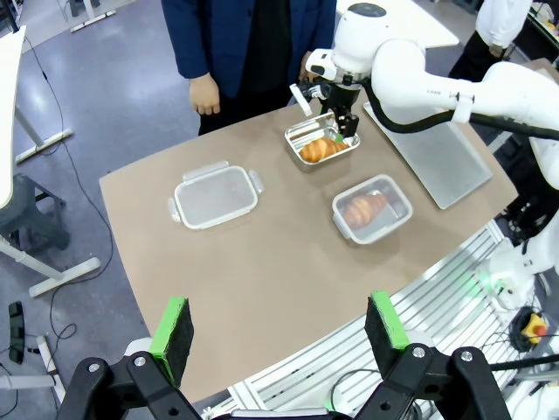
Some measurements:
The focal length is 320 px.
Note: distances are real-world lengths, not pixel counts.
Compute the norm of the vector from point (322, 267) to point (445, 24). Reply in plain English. My estimate is 161.6 inches.
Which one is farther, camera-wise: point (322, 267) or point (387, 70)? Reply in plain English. Point (322, 267).
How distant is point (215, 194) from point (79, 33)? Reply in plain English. About 115.1 inches.
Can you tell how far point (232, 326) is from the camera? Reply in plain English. 25.3 inches.
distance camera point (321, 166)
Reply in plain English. Point (321, 166) sits about 32.4 inches away.
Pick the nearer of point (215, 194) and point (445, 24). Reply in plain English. point (215, 194)
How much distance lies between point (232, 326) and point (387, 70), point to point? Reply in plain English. About 23.1 inches apart.
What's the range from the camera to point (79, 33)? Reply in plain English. Roughly 90.3 inches from the viewpoint.
